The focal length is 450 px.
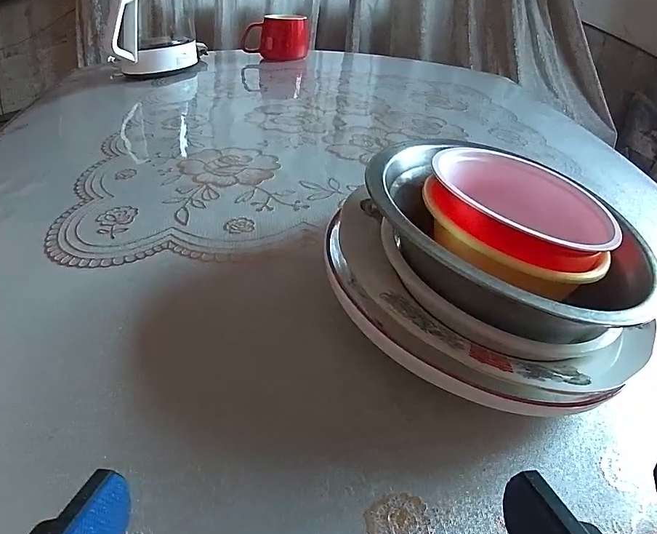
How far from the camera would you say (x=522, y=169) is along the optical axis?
27.3cm

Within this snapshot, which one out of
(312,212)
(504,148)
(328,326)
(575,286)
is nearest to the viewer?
(575,286)

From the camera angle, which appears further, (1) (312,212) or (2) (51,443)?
(1) (312,212)

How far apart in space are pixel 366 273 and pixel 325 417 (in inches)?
2.81

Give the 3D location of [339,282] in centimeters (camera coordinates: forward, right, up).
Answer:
(22.4, 0.6, -0.8)

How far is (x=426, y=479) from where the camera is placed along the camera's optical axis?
17.4 centimetres

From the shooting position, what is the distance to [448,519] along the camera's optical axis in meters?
0.16

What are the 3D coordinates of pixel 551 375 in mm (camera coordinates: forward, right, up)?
(178, 100, -45)

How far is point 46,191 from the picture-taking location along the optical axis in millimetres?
348

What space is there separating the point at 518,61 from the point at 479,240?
189.4 cm

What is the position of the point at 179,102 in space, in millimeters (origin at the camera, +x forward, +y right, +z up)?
(551, -195, 226)

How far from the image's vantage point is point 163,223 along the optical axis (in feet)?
1.02

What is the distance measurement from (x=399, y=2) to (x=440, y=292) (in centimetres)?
197.9

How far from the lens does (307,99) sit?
0.58 m

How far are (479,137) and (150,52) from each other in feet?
1.72

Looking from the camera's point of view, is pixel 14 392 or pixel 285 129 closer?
pixel 14 392

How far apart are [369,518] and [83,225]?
28.6 cm

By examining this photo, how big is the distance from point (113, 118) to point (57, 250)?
0.30 m

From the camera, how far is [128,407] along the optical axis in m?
0.19

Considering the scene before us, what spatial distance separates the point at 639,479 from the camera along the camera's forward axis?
17.6cm

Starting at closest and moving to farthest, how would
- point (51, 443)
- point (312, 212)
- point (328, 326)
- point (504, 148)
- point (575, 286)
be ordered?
point (51, 443) < point (575, 286) < point (328, 326) < point (312, 212) < point (504, 148)

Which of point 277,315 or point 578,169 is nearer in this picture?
point 277,315

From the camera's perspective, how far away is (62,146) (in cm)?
43.4
